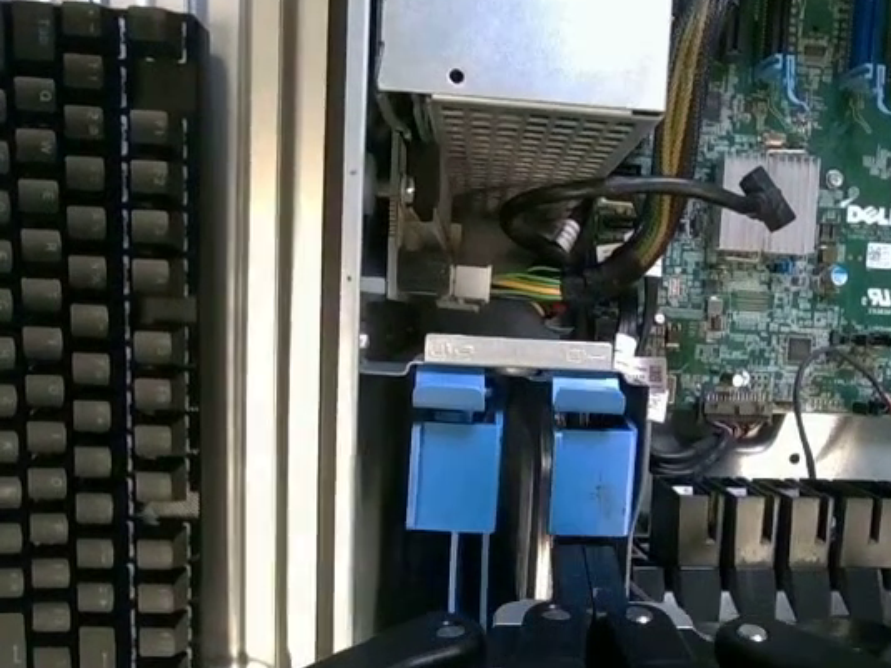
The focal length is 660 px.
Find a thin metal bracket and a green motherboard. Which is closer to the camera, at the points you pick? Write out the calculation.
Thin metal bracket: pixel (533, 353), depth ≈ 15.5 cm
Green motherboard: pixel (866, 225), depth ≈ 30.4 cm
Compare the depths: 15.5 < 30.4
Closer to the camera: thin metal bracket
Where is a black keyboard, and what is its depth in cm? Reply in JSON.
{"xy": [99, 393], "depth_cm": 26.6}
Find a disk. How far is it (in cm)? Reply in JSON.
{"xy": [595, 475], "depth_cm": 15.9}
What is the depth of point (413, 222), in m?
0.176
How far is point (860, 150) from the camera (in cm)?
29.9
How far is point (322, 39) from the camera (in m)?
0.289
